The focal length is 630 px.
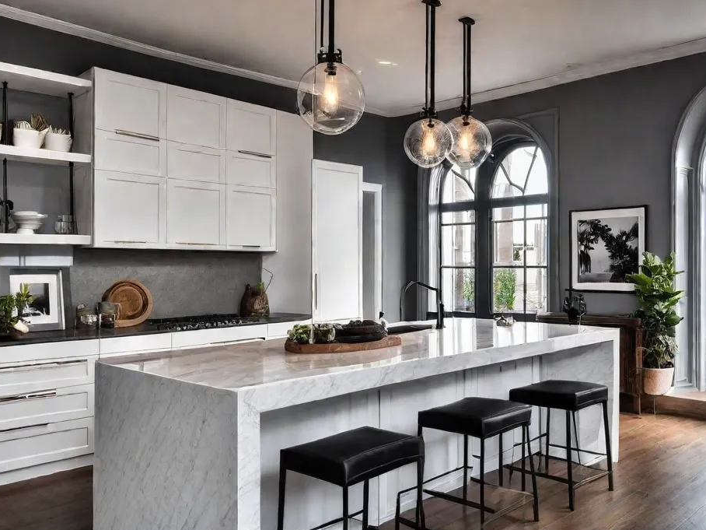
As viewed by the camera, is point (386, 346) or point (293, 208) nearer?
point (386, 346)

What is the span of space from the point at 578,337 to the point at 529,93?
11.0 feet

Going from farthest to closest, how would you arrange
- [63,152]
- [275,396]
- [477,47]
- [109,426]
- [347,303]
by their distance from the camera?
[347,303], [477,47], [63,152], [109,426], [275,396]

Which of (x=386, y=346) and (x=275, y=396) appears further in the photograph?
(x=386, y=346)

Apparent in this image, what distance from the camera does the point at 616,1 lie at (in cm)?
425

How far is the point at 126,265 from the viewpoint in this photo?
4.99 m

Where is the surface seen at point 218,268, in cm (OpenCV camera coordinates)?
(-119, 3, 561)

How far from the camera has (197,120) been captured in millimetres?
5024

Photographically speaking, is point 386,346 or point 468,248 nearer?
point 386,346

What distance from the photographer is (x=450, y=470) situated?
140 inches

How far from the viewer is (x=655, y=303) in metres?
5.10

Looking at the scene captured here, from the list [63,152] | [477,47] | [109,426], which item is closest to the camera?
[109,426]

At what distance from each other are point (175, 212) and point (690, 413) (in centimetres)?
445

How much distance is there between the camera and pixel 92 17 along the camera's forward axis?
14.8 ft

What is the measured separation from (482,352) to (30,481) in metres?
2.84

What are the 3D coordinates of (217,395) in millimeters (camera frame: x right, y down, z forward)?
(-442, 426, 2061)

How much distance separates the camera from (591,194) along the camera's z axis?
5817 millimetres

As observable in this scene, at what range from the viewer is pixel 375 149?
23.8 feet

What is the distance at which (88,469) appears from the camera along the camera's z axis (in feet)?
13.4

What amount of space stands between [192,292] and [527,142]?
376cm

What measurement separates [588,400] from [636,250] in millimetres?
2560

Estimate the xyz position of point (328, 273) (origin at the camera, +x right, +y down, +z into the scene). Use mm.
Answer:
(-235, 83, 6074)

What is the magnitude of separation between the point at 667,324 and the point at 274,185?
139 inches
